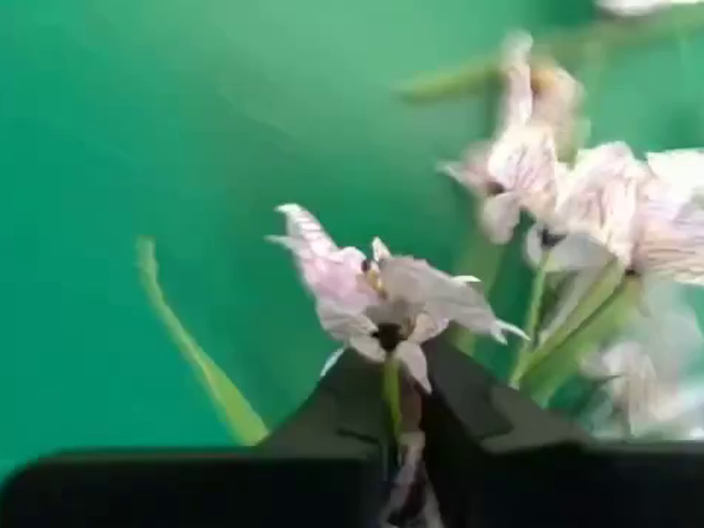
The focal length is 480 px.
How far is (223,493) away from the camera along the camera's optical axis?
3.5 cm

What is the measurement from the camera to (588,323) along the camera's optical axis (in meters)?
0.133

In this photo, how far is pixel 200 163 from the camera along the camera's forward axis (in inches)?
5.54

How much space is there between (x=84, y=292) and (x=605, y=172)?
0.516 feet

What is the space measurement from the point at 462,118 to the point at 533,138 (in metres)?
0.020

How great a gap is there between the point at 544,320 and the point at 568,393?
24 millimetres

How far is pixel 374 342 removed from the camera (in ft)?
0.287

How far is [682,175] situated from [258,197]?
4.58 inches

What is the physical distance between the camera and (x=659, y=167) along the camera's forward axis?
0.129m

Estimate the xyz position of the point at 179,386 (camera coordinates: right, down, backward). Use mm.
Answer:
(-56, 40, -154)

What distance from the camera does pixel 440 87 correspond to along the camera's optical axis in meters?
0.133

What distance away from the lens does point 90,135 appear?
0.141m

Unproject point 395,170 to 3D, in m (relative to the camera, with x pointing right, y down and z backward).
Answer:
(0.012, -0.027, -0.138)

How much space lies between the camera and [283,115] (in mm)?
137

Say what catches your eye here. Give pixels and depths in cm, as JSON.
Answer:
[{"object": "whitish blossom stem", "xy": [392, 393], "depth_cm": 7.1}]
